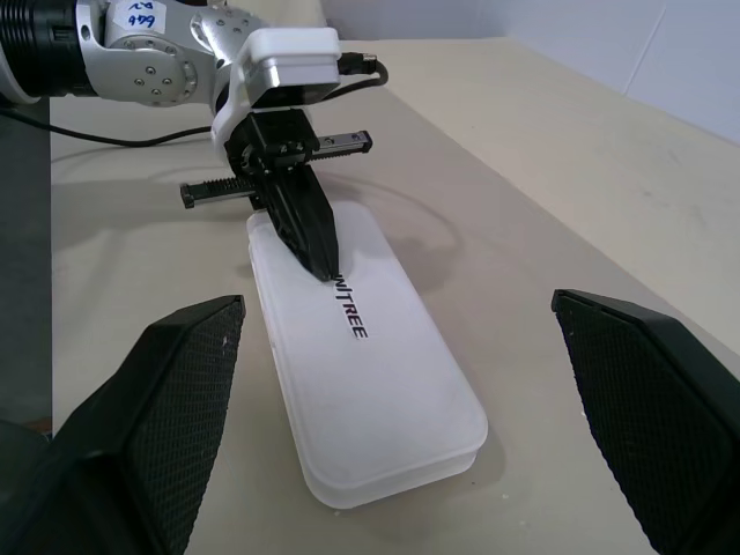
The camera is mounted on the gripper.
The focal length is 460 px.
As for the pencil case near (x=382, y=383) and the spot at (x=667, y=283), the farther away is the spot at (x=667, y=283).
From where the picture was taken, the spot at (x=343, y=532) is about 195 millimeters away.
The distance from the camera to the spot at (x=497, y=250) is 353 millimeters.
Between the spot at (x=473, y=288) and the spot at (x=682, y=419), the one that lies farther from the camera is the spot at (x=473, y=288).
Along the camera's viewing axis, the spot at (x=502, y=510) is 207 millimeters out.
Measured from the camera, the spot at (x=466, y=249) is 349 millimeters away.
